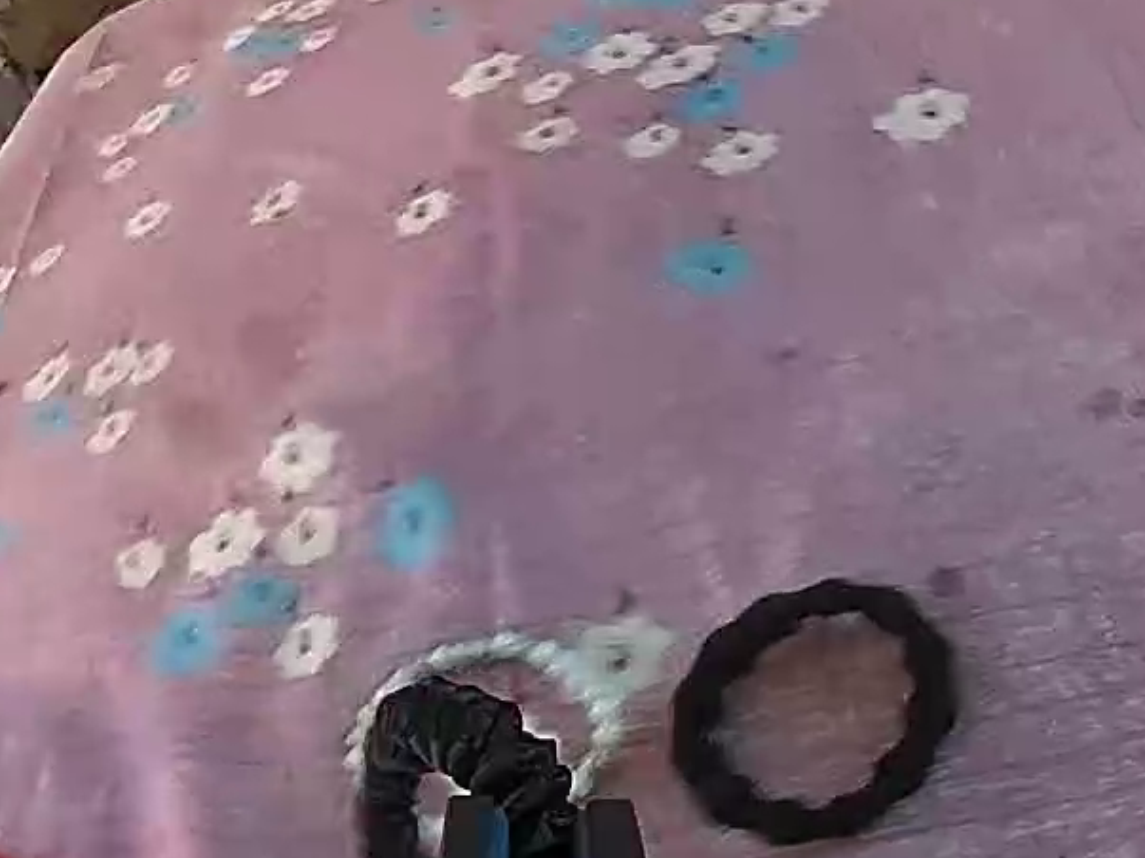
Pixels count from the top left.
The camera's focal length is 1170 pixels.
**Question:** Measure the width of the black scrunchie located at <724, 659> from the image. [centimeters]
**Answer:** About 5.8 centimeters.

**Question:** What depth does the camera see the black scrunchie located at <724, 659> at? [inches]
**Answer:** About 9.3 inches.

